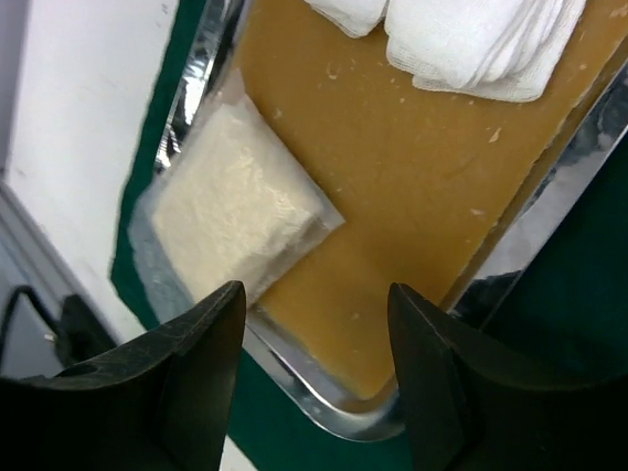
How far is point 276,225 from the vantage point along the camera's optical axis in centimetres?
19.7

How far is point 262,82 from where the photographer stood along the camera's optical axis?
0.703ft

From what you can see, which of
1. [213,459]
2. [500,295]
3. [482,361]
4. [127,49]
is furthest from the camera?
[127,49]

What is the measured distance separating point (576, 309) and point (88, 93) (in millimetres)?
342

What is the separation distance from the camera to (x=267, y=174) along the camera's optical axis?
198 mm

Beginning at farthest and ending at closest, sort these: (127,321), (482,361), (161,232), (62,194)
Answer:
1. (62,194)
2. (127,321)
3. (161,232)
4. (482,361)

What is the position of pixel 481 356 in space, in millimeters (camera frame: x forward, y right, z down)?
(81, 31, 23)

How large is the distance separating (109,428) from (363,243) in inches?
5.65

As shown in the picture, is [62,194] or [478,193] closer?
[478,193]

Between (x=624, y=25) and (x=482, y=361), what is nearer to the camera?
(x=482, y=361)

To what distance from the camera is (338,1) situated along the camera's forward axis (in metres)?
0.17

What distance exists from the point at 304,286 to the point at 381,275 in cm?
4.3

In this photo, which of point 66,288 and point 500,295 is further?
point 66,288

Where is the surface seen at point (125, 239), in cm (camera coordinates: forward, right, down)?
(29.9, -13.0, 0.3)

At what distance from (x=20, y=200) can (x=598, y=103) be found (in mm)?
473

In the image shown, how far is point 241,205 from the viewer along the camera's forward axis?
0.670 feet

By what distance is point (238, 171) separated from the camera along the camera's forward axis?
0.670 feet

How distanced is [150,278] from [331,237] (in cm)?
11.9

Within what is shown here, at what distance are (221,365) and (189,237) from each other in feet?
0.39

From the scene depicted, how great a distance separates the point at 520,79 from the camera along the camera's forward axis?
5.49 inches

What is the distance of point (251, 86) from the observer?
219 millimetres

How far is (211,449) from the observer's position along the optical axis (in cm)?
10.7

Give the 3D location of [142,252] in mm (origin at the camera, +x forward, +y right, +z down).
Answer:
(259, -102, 10)
